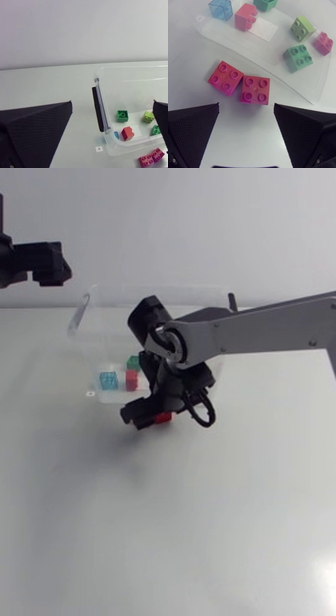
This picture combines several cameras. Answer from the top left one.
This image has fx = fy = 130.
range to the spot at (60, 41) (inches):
20.1
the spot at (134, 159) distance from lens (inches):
11.8
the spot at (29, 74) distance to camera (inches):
21.2
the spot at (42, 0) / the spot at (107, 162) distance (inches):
21.3
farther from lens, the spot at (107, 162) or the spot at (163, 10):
spot at (163, 10)
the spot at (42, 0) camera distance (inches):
14.9
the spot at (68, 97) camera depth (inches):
18.1
